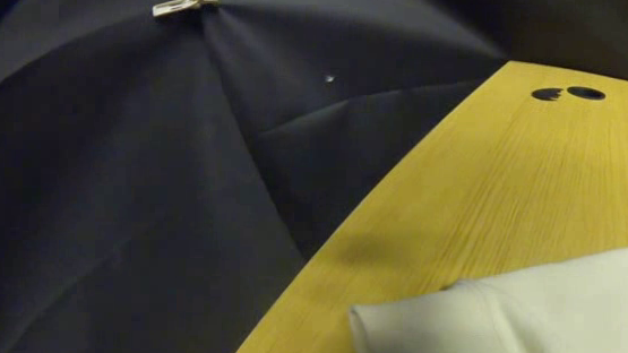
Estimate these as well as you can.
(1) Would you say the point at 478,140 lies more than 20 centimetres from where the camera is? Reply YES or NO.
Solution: YES
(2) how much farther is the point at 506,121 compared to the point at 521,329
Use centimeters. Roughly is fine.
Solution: 21
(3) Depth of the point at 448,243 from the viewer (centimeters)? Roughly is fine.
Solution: 21
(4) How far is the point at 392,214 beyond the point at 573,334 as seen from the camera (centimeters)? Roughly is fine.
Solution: 14
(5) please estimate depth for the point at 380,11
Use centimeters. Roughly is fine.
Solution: 49
